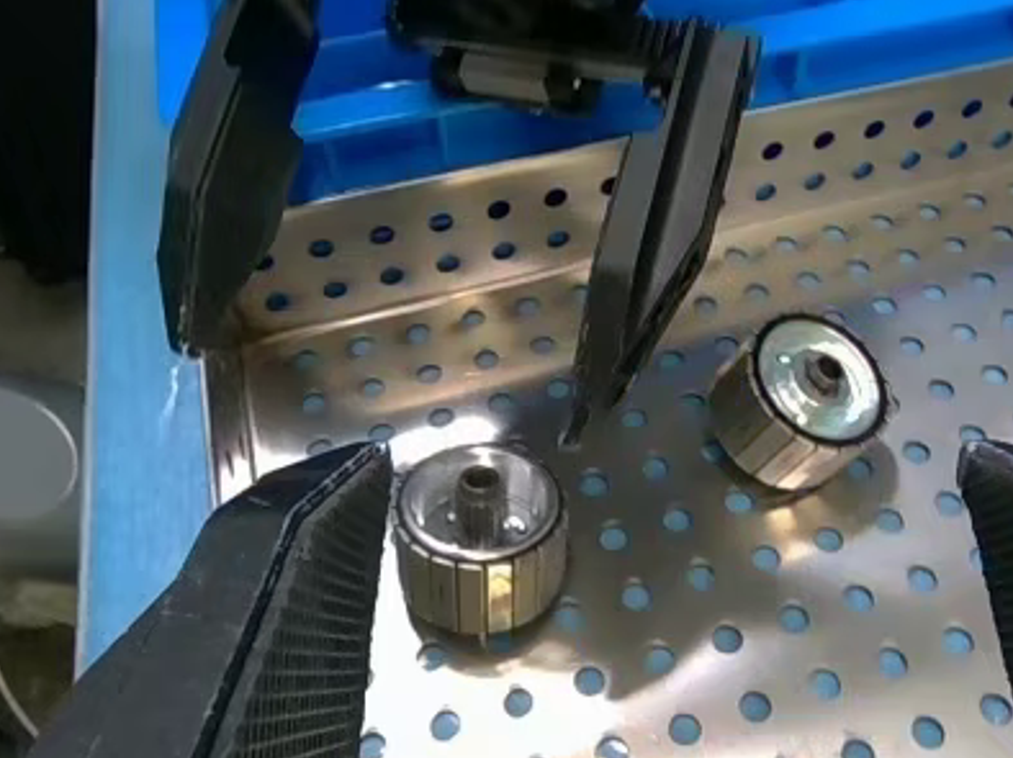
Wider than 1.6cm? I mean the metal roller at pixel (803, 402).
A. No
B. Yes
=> B
